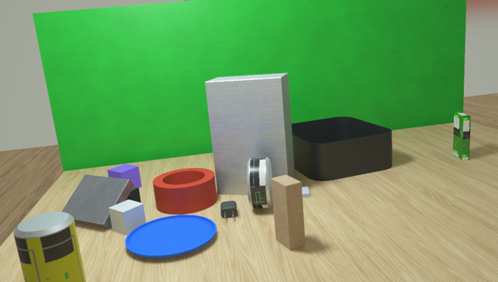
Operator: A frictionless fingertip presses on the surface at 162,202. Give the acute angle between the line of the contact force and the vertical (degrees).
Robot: 90
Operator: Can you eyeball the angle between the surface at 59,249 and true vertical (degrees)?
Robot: 0
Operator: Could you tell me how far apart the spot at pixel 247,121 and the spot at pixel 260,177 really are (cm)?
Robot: 12.1
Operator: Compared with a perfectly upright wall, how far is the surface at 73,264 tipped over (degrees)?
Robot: 0
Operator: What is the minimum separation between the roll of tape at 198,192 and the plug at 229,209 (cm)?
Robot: 3.3
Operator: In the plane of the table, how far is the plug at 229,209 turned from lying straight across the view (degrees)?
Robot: 86
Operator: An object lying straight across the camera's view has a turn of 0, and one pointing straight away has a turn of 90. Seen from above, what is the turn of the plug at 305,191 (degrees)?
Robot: 87
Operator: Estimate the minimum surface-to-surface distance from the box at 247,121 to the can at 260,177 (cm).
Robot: 0.7
